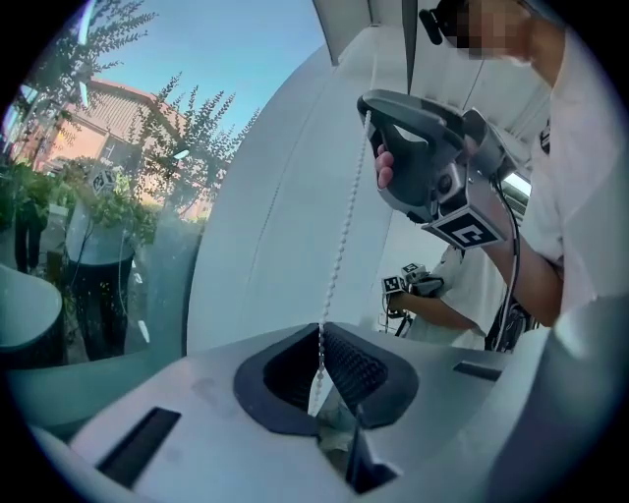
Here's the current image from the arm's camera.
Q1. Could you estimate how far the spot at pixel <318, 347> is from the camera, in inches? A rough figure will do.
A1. I'd estimate 4 in.

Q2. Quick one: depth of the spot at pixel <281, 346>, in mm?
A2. The spot at pixel <281, 346> sits about 68 mm away.

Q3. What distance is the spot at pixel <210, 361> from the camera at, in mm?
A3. Approximately 51 mm.

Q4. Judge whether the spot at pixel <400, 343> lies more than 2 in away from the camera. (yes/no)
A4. Yes

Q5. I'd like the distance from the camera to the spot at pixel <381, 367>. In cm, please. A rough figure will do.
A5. 5 cm from the camera.

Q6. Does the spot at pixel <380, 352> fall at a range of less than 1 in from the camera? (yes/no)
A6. No

